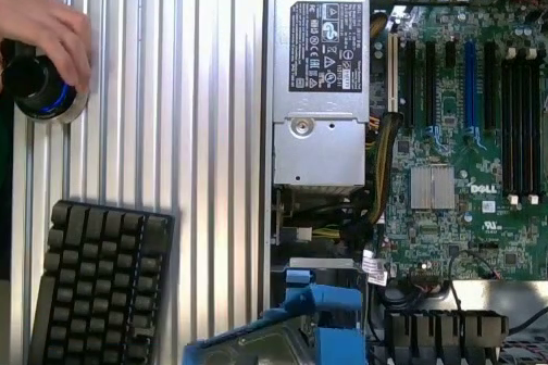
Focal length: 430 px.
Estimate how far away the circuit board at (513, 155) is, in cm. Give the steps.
Real size ≈ 28.2 cm
Edge pixels: (512, 278), (515, 3)
Size in the image = √((515 − 512)² + (278 − 3)²) = 275 px
Distance = focal length × real size ÷ size in the image = 430 × 28.2 ÷ 275 = 44.1 cm
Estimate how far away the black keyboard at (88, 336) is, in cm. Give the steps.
Real size ≈ 12.0 cm
Edge pixels: (32, 327), (152, 347)
Size in the image = √((152 − 32)² + (347 − 327)²) = 122 px
Distance = focal length × real size ÷ size in the image = 430 × 12.0 ÷ 122 = 42.3 cm
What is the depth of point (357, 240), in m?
0.377
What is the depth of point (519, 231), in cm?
43.0
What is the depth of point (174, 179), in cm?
46.0
